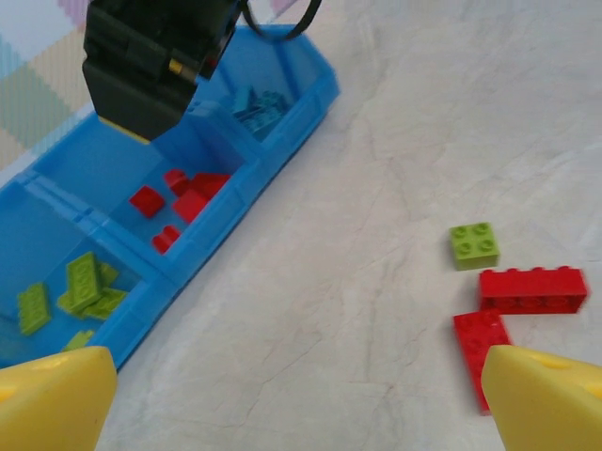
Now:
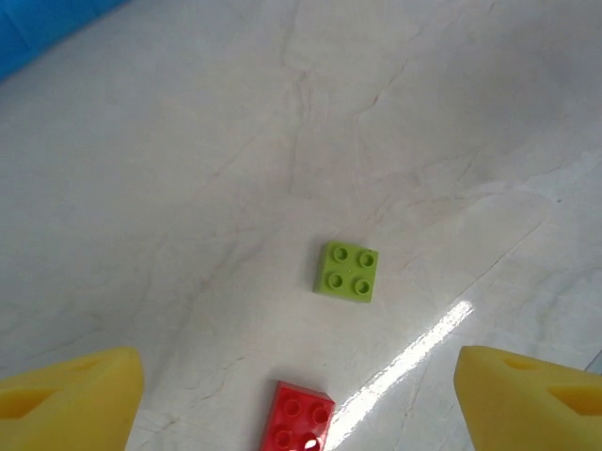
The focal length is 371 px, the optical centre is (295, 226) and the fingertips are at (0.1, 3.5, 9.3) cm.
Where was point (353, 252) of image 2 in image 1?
[468, 227]
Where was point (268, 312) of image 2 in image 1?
[430, 294]
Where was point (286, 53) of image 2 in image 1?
[375, 153]
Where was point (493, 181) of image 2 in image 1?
[562, 154]
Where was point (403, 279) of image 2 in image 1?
[526, 239]
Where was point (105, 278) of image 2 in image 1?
[315, 309]
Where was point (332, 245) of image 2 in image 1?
[452, 229]
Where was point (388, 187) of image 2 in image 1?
[479, 190]
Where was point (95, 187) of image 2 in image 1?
[292, 262]
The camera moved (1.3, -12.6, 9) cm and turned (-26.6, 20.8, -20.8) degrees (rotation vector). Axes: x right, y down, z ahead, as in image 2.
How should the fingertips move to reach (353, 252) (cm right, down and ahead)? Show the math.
Match in image 1: (468, 227)
Lens distortion: small
Without the rotation = (468, 227) rotated by (26.6, -20.8, 20.8) degrees = (350, 92)
Parallax in y = 92 - 252 = -160 px
Pixels from centre = 92 - 226 = -134 px
Depth = (focal length * move down - pixels from centre * move ahead) / parallax = (371 * (-12.6) - (-134) * 9) / (-160) = (-4674.6 - (-1206)) / (-160) = -3468.6 / (-160) = 21.7 cm
Right of the camera = (x - centre x) * depth / focal length = (353 - 295) * 21.7 / 371 = 3.4 cm
Down from the camera = (y - centre y) * depth / focal length = (252 - 226) * 21.7 / 371 = 1.5 cm
Offset = (right, down, depth) - fingertips = (3.4, 1.5, 21.7) - (0.1, 3.5, 9.3) = (3.3, -2.0, 12.4) cm
Between the fingers? no
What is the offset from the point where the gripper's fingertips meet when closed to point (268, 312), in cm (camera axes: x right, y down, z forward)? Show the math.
Match in image 1: (430, 294)
Lens distortion: small
Without the rotation = (430, 294) rotated by (26.6, -20.8, 20.8) degrees = (291, 139)
Parallax in y = 139 - 312 = -173 px
Pixels from centre = 139 - 226 = -87 px
Depth = (focal length * move down - pixels from centre * move ahead) / parallax = (371 * (-12.6) - (-87) * 9) / (-173) = (-4674.6 - (-783)) / (-173) = -3891.6 / (-173) = 22.5 cm
Right of the camera = (x - centre x) * depth / focal length = (268 - 295) * 22.5 / 371 = -1.6 cm
Down from the camera = (y - centre y) * depth / focal length = (312 - 226) * 22.5 / 371 = 5.2 cm
Offset = (right, down, depth) - fingertips = (-1.6, 5.2, 22.5) - (0.1, 3.5, 9.3) = (-1.7, 1.7, 13.2) cm
Between the fingers? no
